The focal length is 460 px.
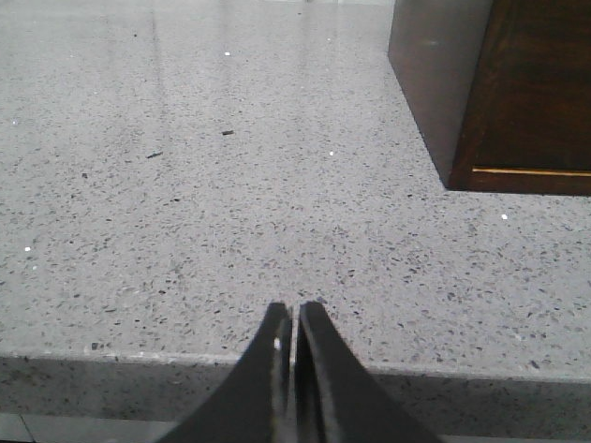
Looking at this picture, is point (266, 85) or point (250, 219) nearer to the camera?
point (250, 219)

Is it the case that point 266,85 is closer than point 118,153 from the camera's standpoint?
No

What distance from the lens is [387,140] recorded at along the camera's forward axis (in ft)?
1.00

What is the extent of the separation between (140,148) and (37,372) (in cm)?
15.8

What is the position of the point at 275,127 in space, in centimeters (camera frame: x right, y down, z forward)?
(-1.4, -6.5, 32.0)

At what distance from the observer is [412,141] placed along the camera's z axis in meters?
0.30

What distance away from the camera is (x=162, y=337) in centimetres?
17.2

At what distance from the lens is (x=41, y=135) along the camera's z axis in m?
0.30

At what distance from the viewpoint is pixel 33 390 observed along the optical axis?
171 millimetres

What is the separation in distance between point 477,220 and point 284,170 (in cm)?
10.9

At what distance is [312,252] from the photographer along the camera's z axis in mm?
212

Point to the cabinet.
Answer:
(529, 92)

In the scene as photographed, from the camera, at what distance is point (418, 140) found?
0.31m

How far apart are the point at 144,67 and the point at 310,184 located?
0.24 metres

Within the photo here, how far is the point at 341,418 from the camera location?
0.224 ft

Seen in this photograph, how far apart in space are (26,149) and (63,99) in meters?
0.08

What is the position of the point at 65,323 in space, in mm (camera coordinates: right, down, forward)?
(-87, 38, 177)

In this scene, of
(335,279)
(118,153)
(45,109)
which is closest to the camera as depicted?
(335,279)
